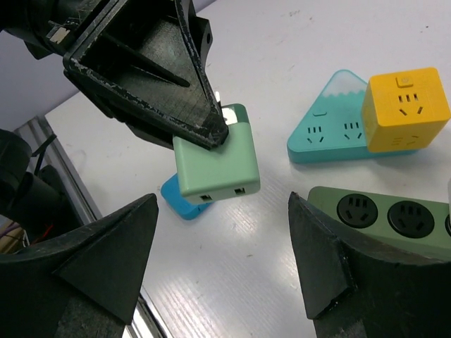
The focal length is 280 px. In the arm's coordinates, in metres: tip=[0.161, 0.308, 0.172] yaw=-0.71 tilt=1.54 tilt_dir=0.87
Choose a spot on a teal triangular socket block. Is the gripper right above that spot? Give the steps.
Teal triangular socket block: at (331, 129)
Spot straight below the gripper: (221, 201)
Gap right in the picture ≈ 0.089 m
Gap up in the picture ≈ 0.161 m
Picture right, in the arm's axes = (cos(yaw), sin(yaw)) = (cos(-0.71), sin(-0.71)) = (0.758, -0.652)
Picture up, in the arm's axes = (-sin(yaw), cos(yaw)) = (0.652, 0.758)
Move = gap right × picture right + gap up × picture up = 0.089 × (0.758, -0.652) + 0.161 × (0.652, 0.758) = (0.172, 0.064) m
New position = tip + move = (0.161, 0.308) + (0.172, 0.064) = (0.333, 0.372) m
Length of the move = √(0.172² + 0.064²) = 0.184 m
Lined up (within 0.02 m)? 0.184 ≥ 0.02, so no
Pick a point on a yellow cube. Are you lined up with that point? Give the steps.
Yellow cube: at (408, 108)
Spot straight below the gripper: (221, 201)
Gap right in the picture ≈ 0.150 m
Gap up in the picture ≈ 0.122 m
Picture right, in the arm's axes = (cos(yaw), sin(yaw)) = (cos(-0.71), sin(-0.71)) = (0.758, -0.652)
Picture up, in the arm's axes = (-sin(yaw), cos(yaw)) = (0.652, 0.758)
Move = gap right × picture right + gap up × picture up = 0.150 × (0.758, -0.652) + 0.122 × (0.652, 0.758) = (0.193, -0.005) m
New position = tip + move = (0.161, 0.308) + (0.193, -0.005) = (0.354, 0.303) m
Length of the move = √(0.193² + (-0.005)²) = 0.193 m
Lined up (within 0.02 m)? 0.193 ≥ 0.02, so no
